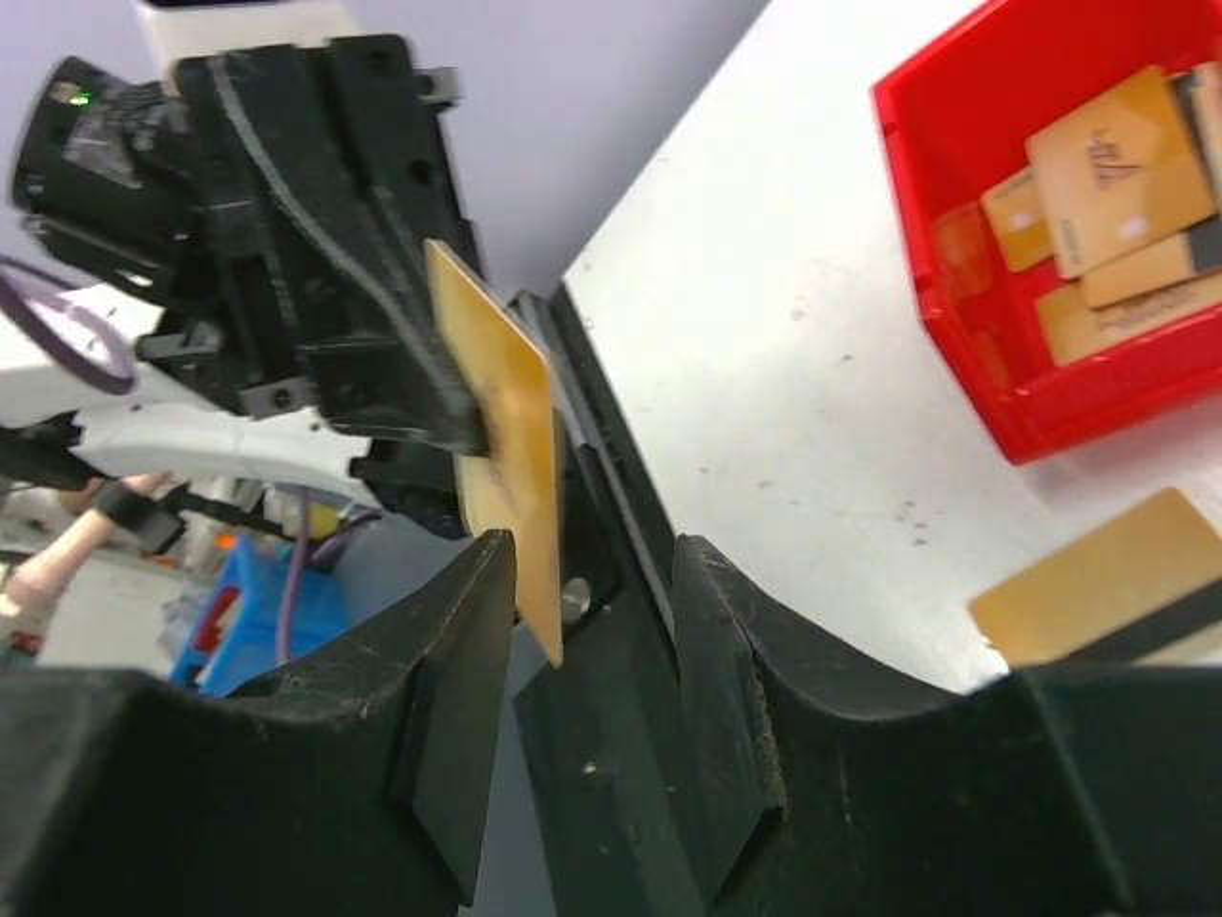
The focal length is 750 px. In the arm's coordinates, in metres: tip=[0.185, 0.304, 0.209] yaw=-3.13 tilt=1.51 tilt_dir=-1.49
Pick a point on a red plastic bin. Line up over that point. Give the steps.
Red plastic bin: at (961, 109)
Where the gripper would land: (592, 550)
Gap right in the picture ≈ 0.067 m
Gap up in the picture ≈ 0.251 m
Picture right, in the arm's axes = (cos(yaw), sin(yaw)) = (cos(-3.13), sin(-3.13)) = (-1.000, -0.012)
Picture up, in the arm's axes = (-sin(yaw), cos(yaw)) = (0.012, -1.000)
Move = gap right × picture right + gap up × picture up = 0.067 × (-1.000, -0.012) + 0.251 × (0.012, -1.000) = (-0.064, -0.252) m
Goal = tip + move = (0.185, 0.304) + (-0.064, -0.252) = (0.121, 0.052) m
Length of the move = √((-0.064)² + (-0.252)²) = 0.260 m
Lined up to begin with (within 0.02 m)? 0.260 ≥ 0.02, so no
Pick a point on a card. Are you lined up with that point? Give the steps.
Card: at (1121, 182)
Where the gripper would land: (592, 550)
Gap right in the picture ≈ 0.100 m
Gap up in the picture ≈ 0.197 m
Picture right, in the arm's axes = (cos(yaw), sin(yaw)) = (cos(-3.13), sin(-3.13)) = (-1.000, -0.012)
Picture up, in the arm's axes = (-sin(yaw), cos(yaw)) = (0.012, -1.000)
Move = gap right × picture right + gap up × picture up = 0.100 × (-1.000, -0.012) + 0.197 × (0.012, -1.000) = (-0.098, -0.198) m
Goal = tip + move = (0.185, 0.304) + (-0.098, -0.198) = (0.087, 0.106) m
Length of the move = √((-0.098)² + (-0.198)²) = 0.221 m
Lined up (within 0.02 m)? 0.221 ≥ 0.02, so no
